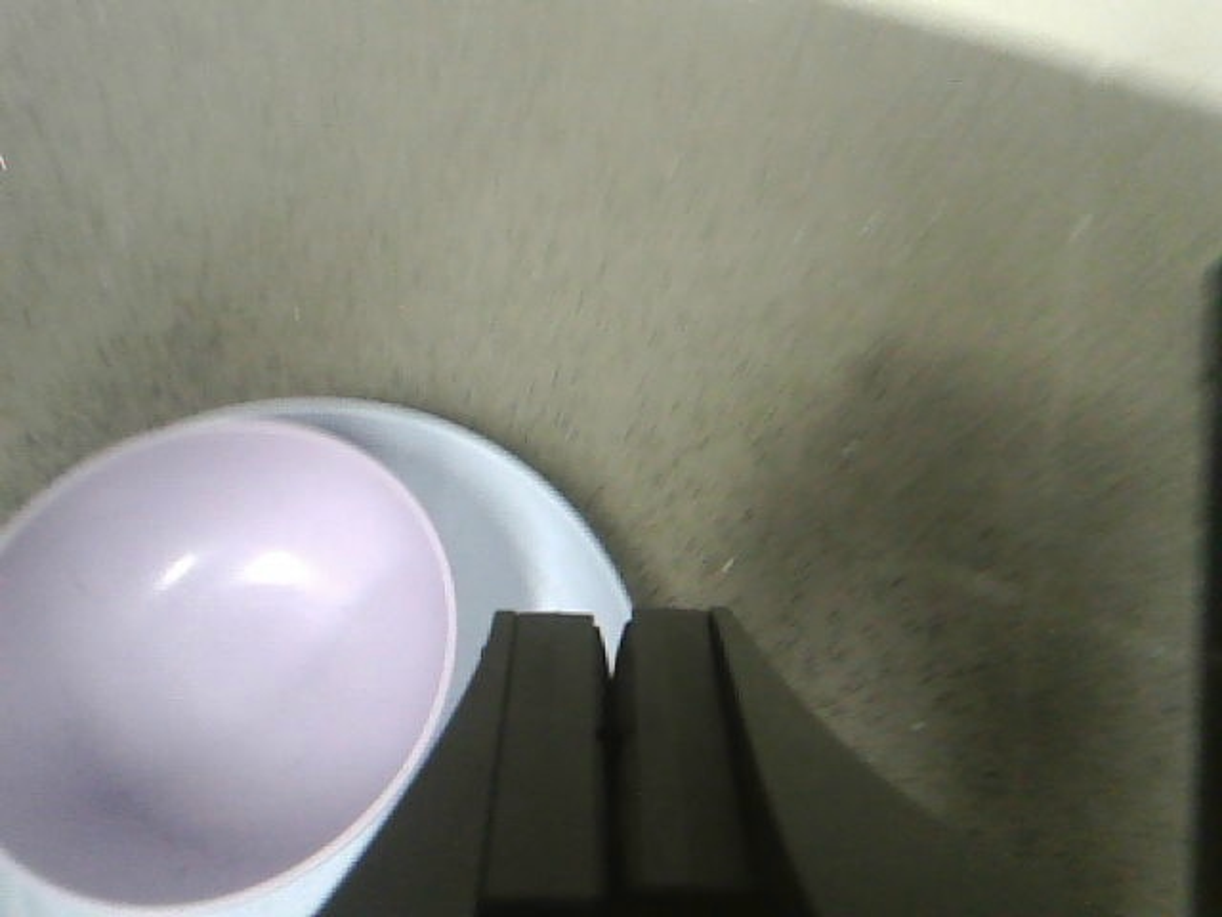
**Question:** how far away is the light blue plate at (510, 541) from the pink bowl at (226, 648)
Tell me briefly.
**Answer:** Around 97 mm.

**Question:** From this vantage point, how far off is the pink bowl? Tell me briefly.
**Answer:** The depth is 307 mm.

